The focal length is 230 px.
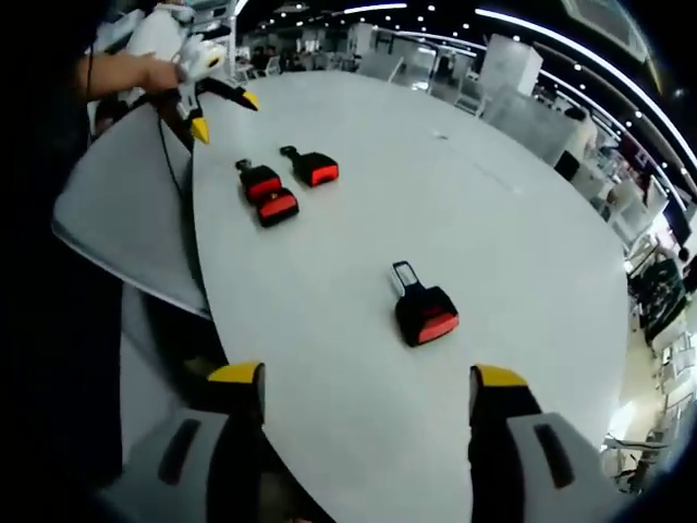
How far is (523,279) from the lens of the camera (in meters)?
0.270

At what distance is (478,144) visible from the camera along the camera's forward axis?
1.888ft

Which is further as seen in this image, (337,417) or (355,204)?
(355,204)

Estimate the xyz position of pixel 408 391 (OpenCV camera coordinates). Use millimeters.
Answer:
(47, 110, 179)

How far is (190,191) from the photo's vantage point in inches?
13.44

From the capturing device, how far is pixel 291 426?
0.495 ft

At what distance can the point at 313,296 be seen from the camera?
22.5 centimetres

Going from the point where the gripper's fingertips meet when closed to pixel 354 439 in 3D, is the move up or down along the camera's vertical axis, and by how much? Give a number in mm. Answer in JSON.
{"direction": "down", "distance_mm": 80}

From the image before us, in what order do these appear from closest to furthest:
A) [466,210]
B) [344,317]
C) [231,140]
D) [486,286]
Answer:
[344,317] < [486,286] < [466,210] < [231,140]

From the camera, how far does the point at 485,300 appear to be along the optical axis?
0.243 m

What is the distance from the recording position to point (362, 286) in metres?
0.238

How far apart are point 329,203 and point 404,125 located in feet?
1.420

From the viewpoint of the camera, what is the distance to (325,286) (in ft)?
0.765

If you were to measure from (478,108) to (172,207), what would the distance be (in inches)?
126.80

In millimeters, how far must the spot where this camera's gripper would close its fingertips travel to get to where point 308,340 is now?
87

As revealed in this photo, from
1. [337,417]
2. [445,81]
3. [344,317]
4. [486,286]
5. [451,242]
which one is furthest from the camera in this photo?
[445,81]

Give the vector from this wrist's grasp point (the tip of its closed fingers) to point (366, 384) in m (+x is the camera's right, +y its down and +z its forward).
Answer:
(0.005, 0.039, 0.055)

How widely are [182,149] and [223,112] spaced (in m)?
0.369

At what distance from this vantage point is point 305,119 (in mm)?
519

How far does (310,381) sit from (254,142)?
0.482m

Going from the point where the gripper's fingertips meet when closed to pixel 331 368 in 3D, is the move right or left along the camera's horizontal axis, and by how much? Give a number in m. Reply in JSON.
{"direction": "left", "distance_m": 0.025}

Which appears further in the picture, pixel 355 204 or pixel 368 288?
pixel 355 204

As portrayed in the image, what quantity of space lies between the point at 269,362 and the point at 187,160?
49.6cm

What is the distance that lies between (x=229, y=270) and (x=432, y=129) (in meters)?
0.658

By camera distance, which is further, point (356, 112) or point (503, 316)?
point (356, 112)

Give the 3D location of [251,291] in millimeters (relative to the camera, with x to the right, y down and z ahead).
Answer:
(-108, 25, 219)

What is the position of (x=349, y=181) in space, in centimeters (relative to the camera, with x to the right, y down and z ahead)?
(-1.1, -13.4, 34.5)
